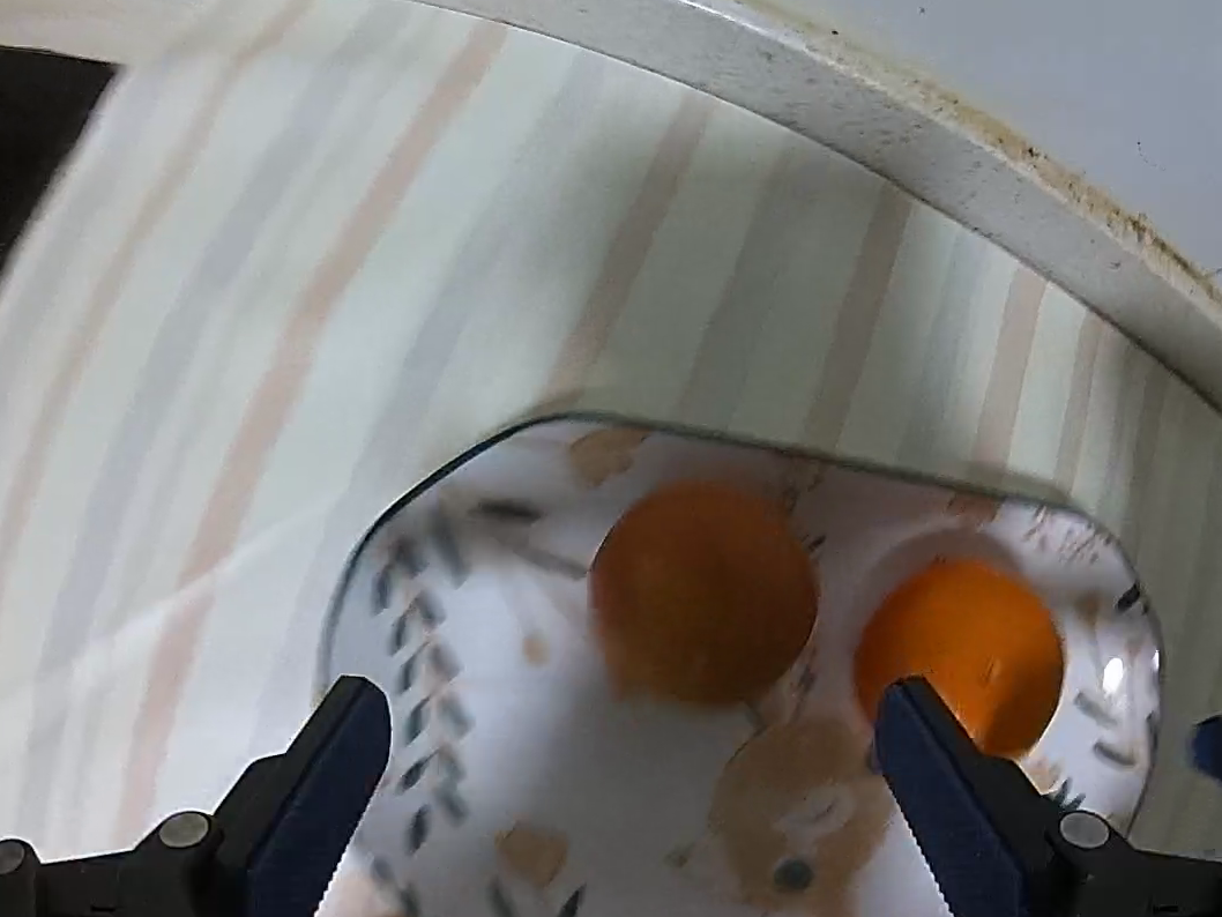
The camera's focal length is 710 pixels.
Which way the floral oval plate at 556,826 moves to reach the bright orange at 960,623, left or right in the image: right.
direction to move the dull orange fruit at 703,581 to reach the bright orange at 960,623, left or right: right
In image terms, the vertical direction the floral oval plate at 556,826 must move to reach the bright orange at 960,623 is up.
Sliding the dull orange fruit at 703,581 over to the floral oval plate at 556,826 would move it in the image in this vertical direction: down.
